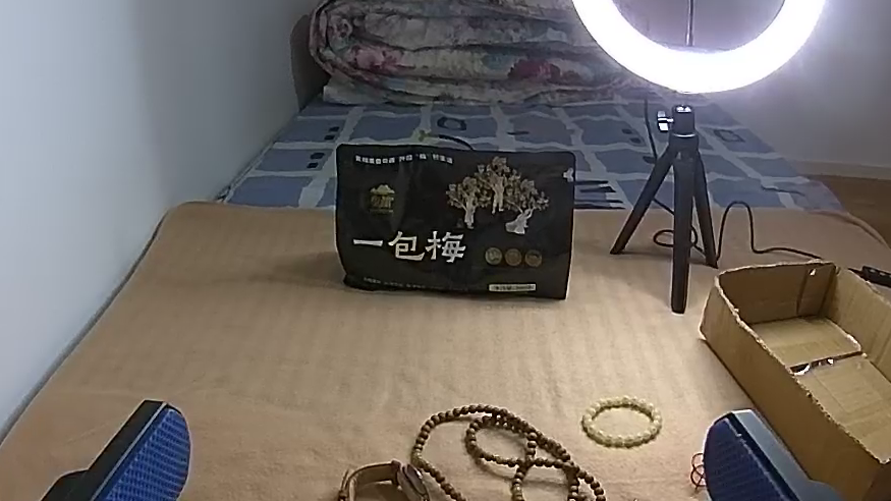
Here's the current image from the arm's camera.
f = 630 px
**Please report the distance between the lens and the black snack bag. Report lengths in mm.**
619

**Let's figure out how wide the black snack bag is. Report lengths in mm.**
142

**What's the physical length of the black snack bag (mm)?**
233

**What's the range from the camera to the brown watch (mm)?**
404

